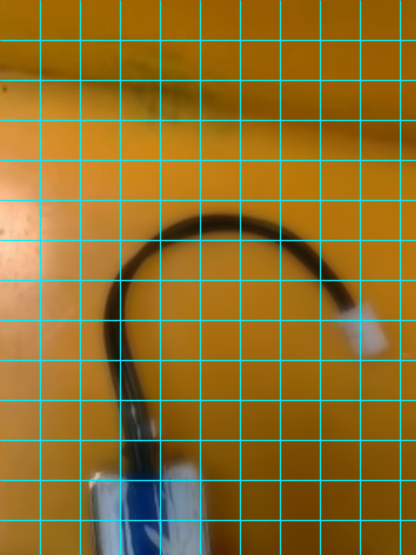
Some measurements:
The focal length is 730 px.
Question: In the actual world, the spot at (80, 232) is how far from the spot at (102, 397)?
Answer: A straight line from the spot at (80, 232) to the spot at (102, 397) would be 27mm long.

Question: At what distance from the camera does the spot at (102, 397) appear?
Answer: In camera coordinates, the spot at (102, 397) has a depth of 114mm.

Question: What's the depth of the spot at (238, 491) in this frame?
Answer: The z-distance from the camera to the spot at (238, 491) is 116mm.

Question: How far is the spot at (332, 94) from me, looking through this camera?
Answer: The depth of the spot at (332, 94) is 115mm.

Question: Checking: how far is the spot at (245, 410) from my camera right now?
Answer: Along the camera's viewing axis, the spot at (245, 410) is 118mm out.

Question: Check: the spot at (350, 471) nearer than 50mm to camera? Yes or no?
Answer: No.

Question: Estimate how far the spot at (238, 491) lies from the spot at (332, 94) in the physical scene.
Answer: The distance of the spot at (332, 94) from the spot at (238, 491) is about 65mm.

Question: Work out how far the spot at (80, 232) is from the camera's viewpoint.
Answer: The depth of the spot at (80, 232) is 118mm.

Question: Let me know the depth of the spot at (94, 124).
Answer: The spot at (94, 124) sits 120mm from the camera.

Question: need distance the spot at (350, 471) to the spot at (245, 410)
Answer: The vector from the spot at (350, 471) to the spot at (245, 410) has a length of 20mm.

